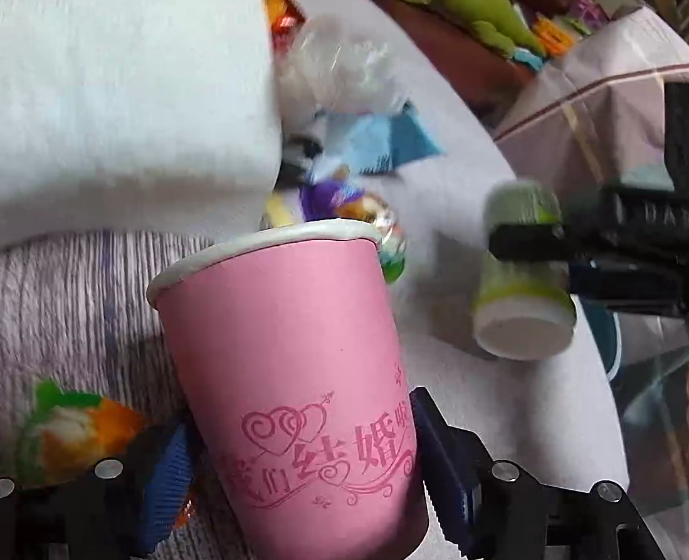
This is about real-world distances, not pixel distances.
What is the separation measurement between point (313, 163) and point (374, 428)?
0.482ft

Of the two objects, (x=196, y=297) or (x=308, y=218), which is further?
(x=308, y=218)

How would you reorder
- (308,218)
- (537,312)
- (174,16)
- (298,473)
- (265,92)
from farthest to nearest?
(308,218)
(537,312)
(265,92)
(174,16)
(298,473)

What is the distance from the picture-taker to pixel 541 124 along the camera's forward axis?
1.699 ft

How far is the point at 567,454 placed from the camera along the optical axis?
211 mm

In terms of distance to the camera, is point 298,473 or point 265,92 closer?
point 298,473

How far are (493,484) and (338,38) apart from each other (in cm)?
16.3

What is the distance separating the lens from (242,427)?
7.8 cm

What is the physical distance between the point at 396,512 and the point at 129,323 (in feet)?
0.392

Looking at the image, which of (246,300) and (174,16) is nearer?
(246,300)

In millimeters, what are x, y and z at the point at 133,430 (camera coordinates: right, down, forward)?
(-69, 49, 106)

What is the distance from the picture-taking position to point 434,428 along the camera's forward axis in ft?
0.306

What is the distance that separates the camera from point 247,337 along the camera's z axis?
0.077m

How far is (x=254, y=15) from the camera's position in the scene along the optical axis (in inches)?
4.74

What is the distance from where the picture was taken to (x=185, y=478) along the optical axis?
0.085 meters

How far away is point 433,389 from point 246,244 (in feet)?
0.464

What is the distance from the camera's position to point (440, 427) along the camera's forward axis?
93 millimetres

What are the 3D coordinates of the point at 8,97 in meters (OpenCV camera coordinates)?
(-0.101, -0.059, 0.074)

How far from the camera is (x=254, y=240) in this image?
78 millimetres

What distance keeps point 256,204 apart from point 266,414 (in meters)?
0.109

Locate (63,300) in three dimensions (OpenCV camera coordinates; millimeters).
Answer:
(-113, 7, 126)

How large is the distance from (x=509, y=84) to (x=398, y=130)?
0.767 meters

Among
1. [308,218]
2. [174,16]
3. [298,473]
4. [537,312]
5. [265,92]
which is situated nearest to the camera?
[298,473]
